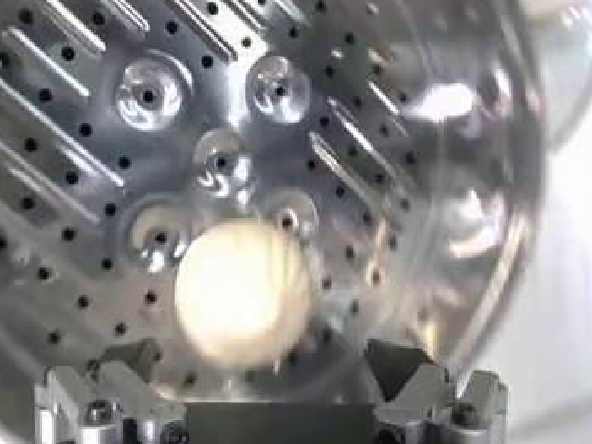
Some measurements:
Prompt: Is it the case that the surface at (513, 350) is closer to the camera than the surface at (285, 29)? Reply YES or NO.
Response: NO

Prompt: How far does the surface at (520, 235) lie from the point of view of this shot? Round it. Say it as you would aloud.
Response: Thirty centimetres

Prompt: Let me know whether the surface at (253, 10) is farther from the camera than 66 centimetres. Reply YES or NO.
Response: NO

Prompt: For the surface at (48, 205) and the surface at (538, 395), whose distance to the camera is larger?
Response: The surface at (538, 395)

Prompt: How far away does the surface at (574, 222) sit from the point where this was shot? Round it. Say it as you would aloud.
Response: Sixty-two centimetres

Prompt: Give me the direct distance from the surface at (285, 29) to the surface at (520, 235). Round it. Say it as you would aloud.
Response: Sixteen centimetres

Prompt: Judging from the image, how far is the surface at (48, 205) from the surface at (574, 222)? Round it. Say it as you would aloud.
Response: Fifty-four centimetres

Prompt: Using depth, how far is the surface at (513, 350) from the surface at (538, 395)? Round it. Say it as you would aloud.
Response: Six centimetres

